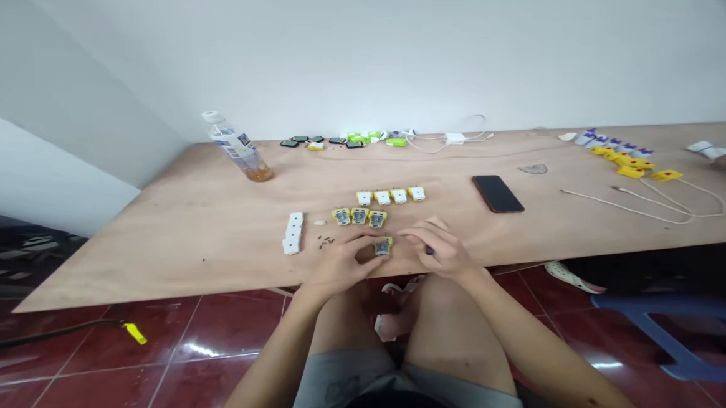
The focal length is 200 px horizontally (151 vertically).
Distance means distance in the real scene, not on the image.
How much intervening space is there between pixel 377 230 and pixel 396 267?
3.80 inches

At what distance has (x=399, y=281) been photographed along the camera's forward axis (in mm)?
1020

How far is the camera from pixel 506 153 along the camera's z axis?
57.8cm

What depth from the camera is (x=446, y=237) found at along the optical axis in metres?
0.277

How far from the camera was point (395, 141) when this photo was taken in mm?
631

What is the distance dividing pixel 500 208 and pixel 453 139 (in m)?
0.367

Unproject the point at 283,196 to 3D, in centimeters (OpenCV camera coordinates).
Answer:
(-18.8, -2.5, 48.8)

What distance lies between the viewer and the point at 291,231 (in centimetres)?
40.6

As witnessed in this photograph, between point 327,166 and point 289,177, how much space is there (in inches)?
4.29

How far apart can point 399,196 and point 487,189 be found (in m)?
0.230

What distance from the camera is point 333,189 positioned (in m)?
0.494

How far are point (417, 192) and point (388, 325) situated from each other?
81.7 centimetres

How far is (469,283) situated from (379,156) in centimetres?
47.1

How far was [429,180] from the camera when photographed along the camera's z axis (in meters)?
0.496

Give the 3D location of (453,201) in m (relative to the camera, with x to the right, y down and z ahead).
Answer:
(0.217, -0.009, 0.447)

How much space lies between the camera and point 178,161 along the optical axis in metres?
0.602

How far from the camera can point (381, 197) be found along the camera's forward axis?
451 mm

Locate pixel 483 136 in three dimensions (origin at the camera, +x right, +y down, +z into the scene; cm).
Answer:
(42.9, -31.9, 64.8)
